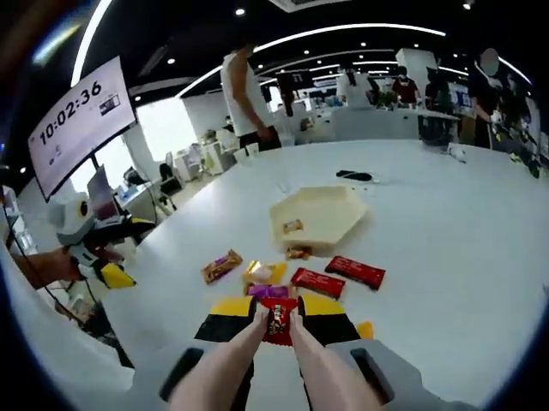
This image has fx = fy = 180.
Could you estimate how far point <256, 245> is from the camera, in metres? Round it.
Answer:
approximately 0.38 metres
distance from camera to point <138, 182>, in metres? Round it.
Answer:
approximately 3.37 metres
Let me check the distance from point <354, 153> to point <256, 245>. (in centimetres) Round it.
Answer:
approximately 60 centimetres
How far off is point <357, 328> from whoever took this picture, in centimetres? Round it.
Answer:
approximately 18 centimetres
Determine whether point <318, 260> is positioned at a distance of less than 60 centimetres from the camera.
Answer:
yes
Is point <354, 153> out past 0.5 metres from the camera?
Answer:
yes
